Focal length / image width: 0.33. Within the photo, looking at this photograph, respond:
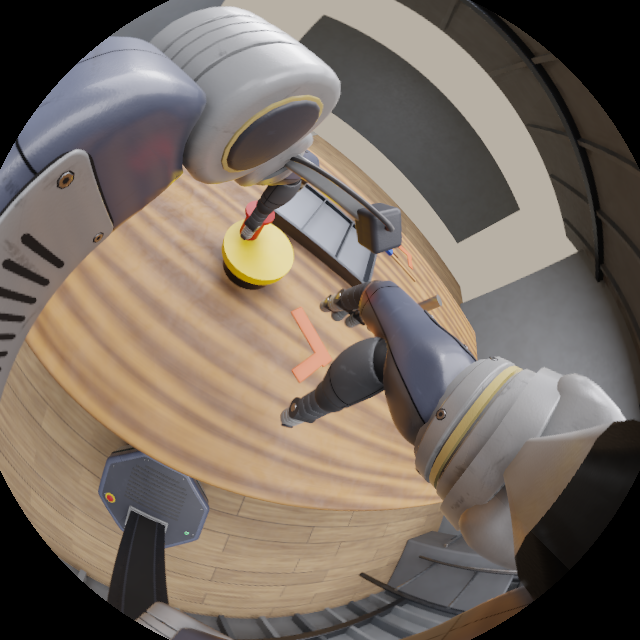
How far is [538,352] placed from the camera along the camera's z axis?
2.017 meters

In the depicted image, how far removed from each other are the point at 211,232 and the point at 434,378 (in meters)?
0.444

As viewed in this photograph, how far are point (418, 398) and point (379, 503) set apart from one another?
55.7 centimetres

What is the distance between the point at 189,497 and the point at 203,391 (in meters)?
0.774

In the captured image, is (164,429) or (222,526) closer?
(164,429)

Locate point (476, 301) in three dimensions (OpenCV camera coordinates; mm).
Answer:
(3284, -388, 3624)

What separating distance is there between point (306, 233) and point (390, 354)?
17.52 inches

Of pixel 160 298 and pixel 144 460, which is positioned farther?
pixel 144 460

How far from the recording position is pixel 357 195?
0.308 ft

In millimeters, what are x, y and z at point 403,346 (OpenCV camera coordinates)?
(35, 11, 83)

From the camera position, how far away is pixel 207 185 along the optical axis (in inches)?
15.27

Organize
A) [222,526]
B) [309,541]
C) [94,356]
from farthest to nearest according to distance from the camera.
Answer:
1. [309,541]
2. [222,526]
3. [94,356]

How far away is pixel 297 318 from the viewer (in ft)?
1.386

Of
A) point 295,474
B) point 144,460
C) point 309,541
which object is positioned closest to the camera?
point 295,474

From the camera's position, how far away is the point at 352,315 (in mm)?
226

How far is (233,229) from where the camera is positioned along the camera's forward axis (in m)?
0.327

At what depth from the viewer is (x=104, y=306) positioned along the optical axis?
214 mm

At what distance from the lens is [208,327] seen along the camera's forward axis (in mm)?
319

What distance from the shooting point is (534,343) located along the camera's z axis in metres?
2.141

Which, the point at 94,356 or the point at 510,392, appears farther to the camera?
the point at 94,356

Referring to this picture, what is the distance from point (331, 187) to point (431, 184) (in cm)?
773.6

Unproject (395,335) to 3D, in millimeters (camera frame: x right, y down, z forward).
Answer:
(34, 7, 91)

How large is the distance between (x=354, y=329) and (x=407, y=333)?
1.408 ft
